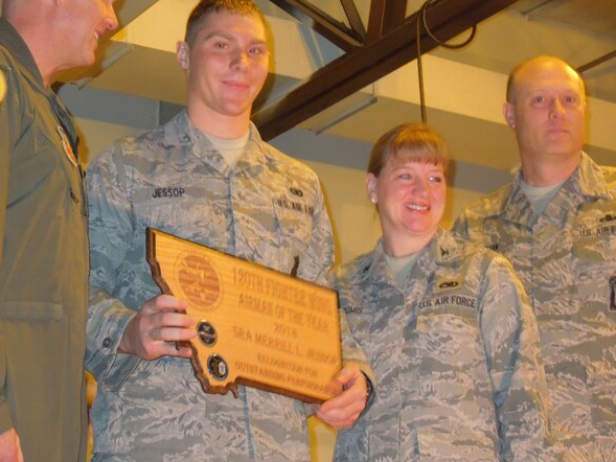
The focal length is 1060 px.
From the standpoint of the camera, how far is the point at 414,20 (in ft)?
16.1

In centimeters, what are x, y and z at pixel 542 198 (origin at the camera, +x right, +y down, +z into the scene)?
(66, -9, 298)

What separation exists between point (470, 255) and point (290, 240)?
1.55 ft

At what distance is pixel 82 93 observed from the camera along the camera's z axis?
5886 millimetres

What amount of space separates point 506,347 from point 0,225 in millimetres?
1206

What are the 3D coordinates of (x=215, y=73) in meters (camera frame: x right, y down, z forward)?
(-0.21, -0.35, 2.35)

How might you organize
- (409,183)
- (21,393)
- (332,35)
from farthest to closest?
1. (332,35)
2. (409,183)
3. (21,393)

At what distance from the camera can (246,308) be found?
2.09m

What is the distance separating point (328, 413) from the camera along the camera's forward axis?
2.20 meters

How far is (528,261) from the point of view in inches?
114

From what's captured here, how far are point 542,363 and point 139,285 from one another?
1.04 m

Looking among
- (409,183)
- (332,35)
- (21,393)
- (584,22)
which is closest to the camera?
(21,393)

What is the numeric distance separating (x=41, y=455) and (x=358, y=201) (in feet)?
16.7

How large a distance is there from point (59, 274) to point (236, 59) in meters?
0.73

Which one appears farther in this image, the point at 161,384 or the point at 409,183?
the point at 409,183

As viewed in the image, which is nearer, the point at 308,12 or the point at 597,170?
the point at 597,170

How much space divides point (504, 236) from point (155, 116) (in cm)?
352

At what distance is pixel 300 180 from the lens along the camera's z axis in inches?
96.8

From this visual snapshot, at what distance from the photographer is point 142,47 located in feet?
16.6

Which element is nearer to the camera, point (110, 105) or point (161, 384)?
point (161, 384)

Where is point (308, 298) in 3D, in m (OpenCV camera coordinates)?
(0.00, 0.14, 2.25)

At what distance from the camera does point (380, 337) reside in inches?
98.6

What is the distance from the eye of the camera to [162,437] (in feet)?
6.63
